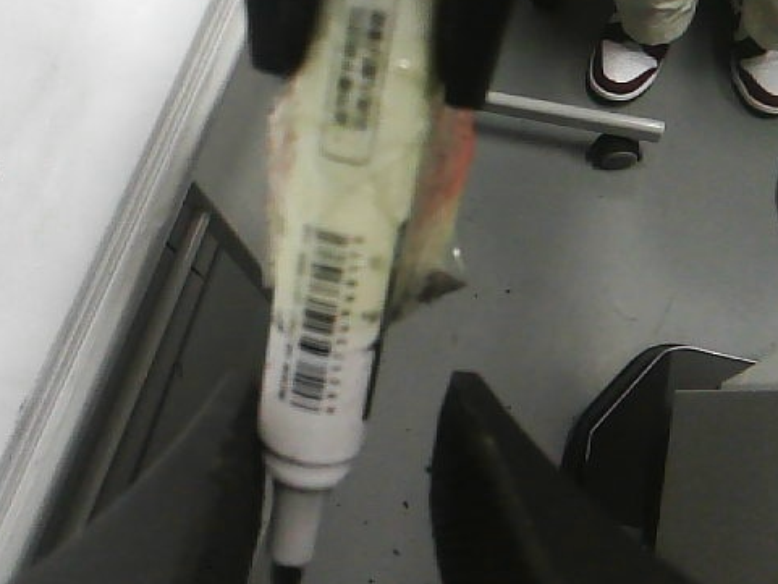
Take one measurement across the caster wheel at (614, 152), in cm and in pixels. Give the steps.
Real size ≈ 7.6 cm
Endpoints: (586, 152), (641, 152)
Size in the image = 641 − 586 = 55 px
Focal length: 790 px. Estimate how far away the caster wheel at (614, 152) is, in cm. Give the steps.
Depth = focal length × real size / size in the image = 790 × 7.6 / 55 = 109.2 cm
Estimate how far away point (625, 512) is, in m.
0.85
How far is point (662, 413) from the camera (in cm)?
89.1
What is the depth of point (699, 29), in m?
1.24
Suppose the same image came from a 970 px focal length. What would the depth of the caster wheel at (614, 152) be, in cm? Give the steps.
Depth = focal length × real size / size in the image = 970 × 7.6 / 55 = 134.0 cm
